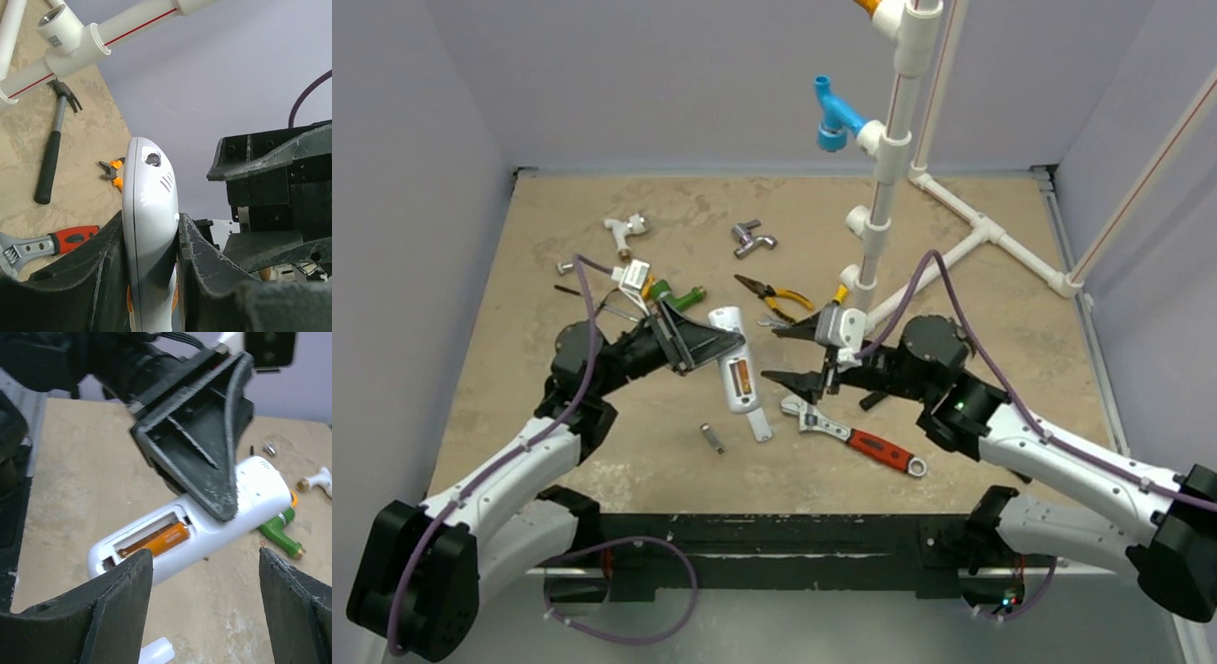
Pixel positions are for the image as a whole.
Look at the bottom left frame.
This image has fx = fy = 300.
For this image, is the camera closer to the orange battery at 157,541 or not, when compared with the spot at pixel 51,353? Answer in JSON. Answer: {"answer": true}
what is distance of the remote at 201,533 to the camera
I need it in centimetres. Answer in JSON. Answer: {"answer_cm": 18.8}
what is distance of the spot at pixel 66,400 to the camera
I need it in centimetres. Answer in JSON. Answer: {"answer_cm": 65.3}
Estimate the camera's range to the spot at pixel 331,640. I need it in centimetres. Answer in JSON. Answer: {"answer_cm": 5.7}
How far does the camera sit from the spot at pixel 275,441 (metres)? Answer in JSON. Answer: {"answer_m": 0.686}
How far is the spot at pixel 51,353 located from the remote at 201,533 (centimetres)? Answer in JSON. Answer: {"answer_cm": 19.2}
